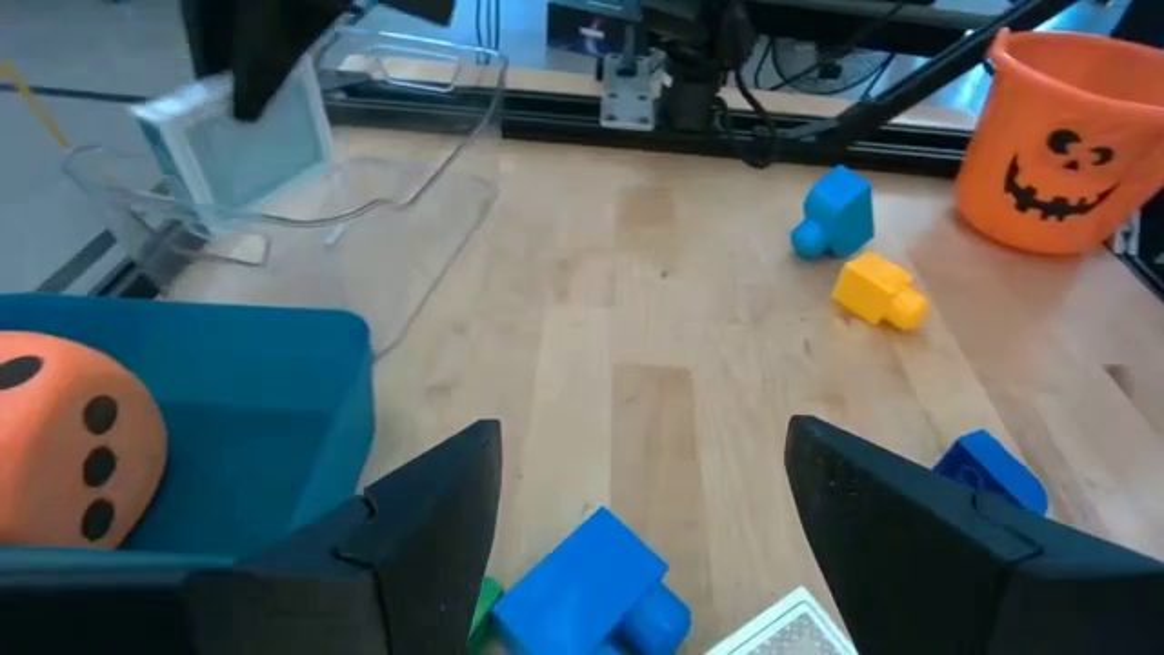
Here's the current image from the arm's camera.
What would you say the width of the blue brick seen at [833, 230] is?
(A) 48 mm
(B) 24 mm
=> (A)
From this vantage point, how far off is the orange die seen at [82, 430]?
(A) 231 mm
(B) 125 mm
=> (A)
